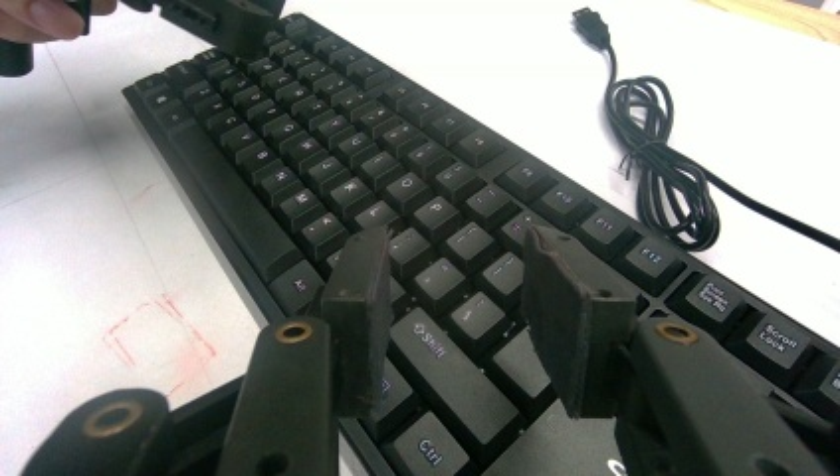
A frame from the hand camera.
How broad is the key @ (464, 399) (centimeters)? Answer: 1.6 cm
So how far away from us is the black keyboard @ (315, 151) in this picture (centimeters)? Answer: 19.7 cm
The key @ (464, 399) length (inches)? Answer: 1.9 in
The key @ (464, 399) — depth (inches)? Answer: 4.9 in
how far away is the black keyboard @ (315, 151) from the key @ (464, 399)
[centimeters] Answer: 12.8 cm
